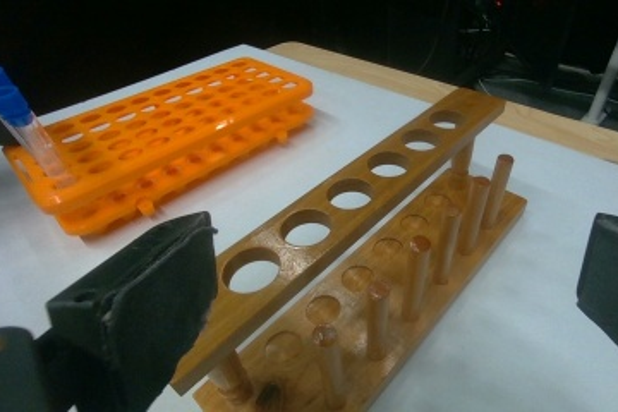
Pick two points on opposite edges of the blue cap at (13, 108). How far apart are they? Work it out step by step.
True span ≈ 2.2 cm
Opposite edges: (13, 86), (13, 124)
Span in the image = 124 - 86 = 38 px
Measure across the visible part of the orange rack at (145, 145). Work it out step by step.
True span ≈ 23.3 cm
Opposite edges: (30, 194), (310, 94)
Span in the image = sqrt((310 - 30)^2 + (194 - 94)^2) = 297 px
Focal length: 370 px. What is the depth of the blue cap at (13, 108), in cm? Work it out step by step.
Distance from the camera = focal length * true span / span in the image = 370 * 2.2 / 38 = 21.4 cm
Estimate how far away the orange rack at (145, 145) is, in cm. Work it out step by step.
Distance from the camera = focal length * true span / span in the image = 370 * 23.3 / 297 = 29.0 cm
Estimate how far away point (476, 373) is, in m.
0.197
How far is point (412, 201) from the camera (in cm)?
28.1
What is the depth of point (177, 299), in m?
0.071
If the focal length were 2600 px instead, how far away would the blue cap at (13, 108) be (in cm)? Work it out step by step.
Distance from the camera = focal length * true span / span in the image = 2600 * 2.2 / 38 = 150.5 cm
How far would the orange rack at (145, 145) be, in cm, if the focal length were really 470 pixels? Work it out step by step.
Distance from the camera = focal length * true span / span in the image = 470 * 23.3 / 297 = 36.9 cm
